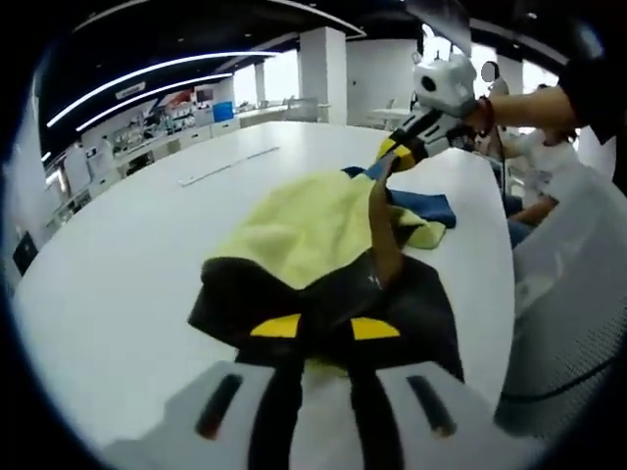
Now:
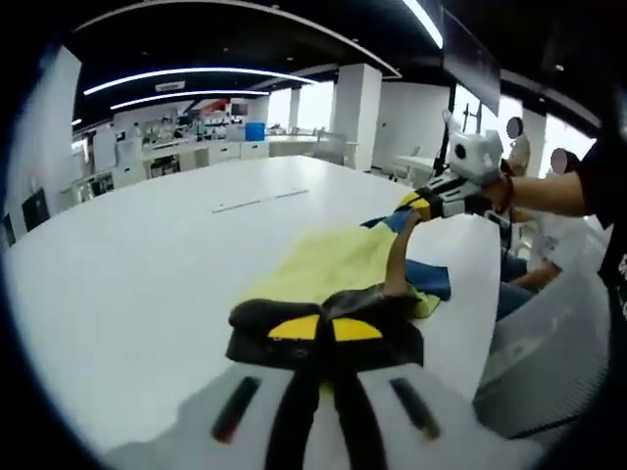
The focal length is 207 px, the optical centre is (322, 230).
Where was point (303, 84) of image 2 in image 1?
[265, 58]
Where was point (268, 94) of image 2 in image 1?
[232, 75]
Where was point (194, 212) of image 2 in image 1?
[165, 193]
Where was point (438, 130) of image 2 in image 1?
[410, 79]
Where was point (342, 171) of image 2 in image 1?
[316, 127]
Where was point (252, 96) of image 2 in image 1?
[215, 80]
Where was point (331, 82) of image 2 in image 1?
[294, 51]
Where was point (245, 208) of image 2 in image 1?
[216, 175]
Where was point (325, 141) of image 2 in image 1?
[296, 107]
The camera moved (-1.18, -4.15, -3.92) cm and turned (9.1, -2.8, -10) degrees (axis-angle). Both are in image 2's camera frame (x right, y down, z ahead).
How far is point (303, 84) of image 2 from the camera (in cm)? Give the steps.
In image 1: (265, 58)
Lens distortion: too large to triangulate
Depth by eye ≈ 532.1 cm
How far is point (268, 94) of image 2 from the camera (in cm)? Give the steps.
In image 1: (232, 75)
Lens distortion: too large to triangulate
Depth by eye ≈ 601.3 cm
